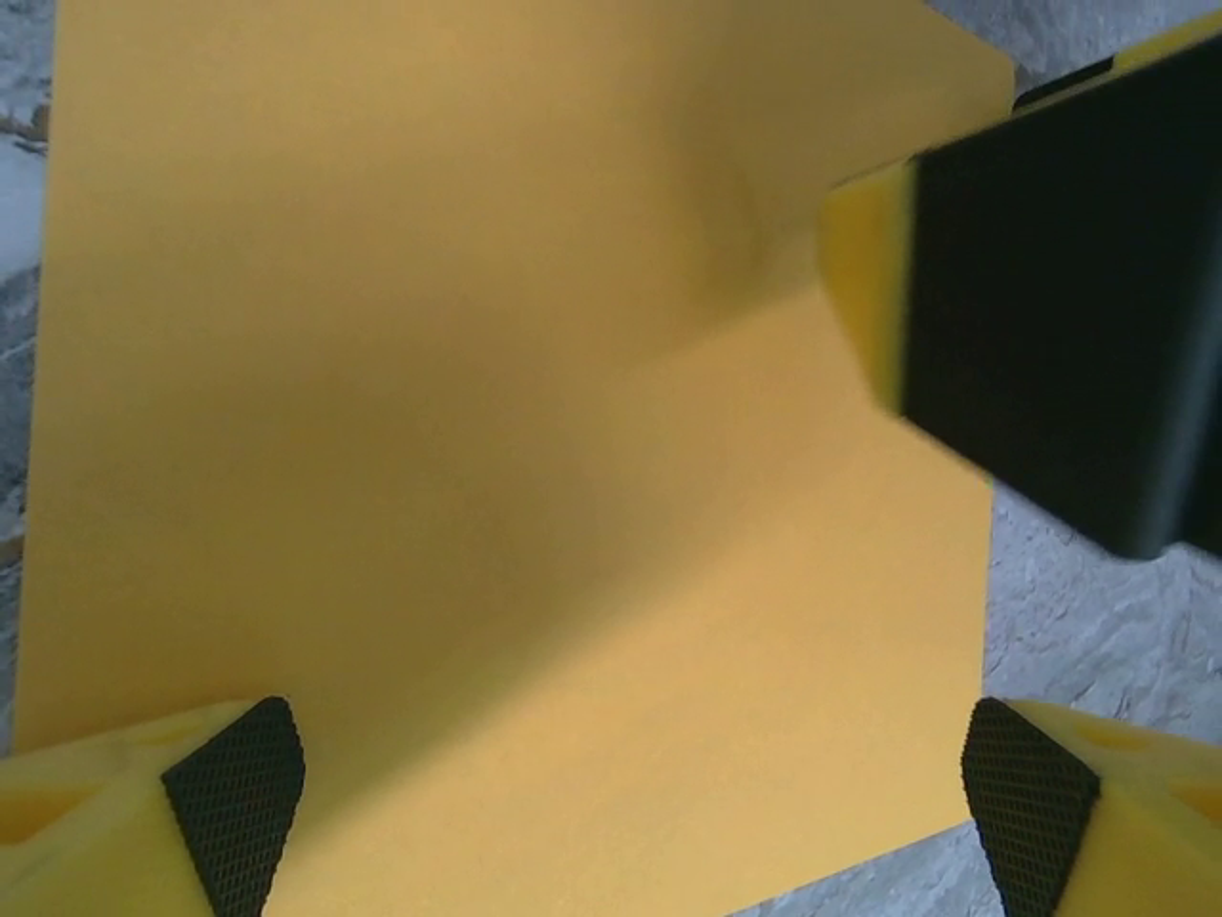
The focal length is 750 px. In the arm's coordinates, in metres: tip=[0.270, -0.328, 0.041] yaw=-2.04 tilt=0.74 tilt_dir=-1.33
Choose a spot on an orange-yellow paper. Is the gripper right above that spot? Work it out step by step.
Orange-yellow paper: at (461, 430)
Where the gripper would land: (531, 689)
Error right in the picture ≈ -0.011 m
Error up in the picture ≈ 0.040 m
Picture right, in the arm's axes = (cos(yaw), sin(yaw)) = (cos(-2.04), sin(-2.04)) = (-0.452, -0.892)
Picture up, in the arm's axes = (-sin(yaw), cos(yaw)) = (0.892, -0.452)
Move = error right * picture right + error up * picture up = -0.011 * (-0.452, -0.892) + 0.040 * (0.892, -0.452) = (0.041, -0.008) m
Goal = tip + move = (0.270, -0.328) + (0.041, -0.008) = (0.311, -0.336) m
Length of the move = sqrt(0.041^2 + (-0.008)^2) = 0.042 m
Lined up (within 0.02 m)? 0.042 >= 0.02, so no
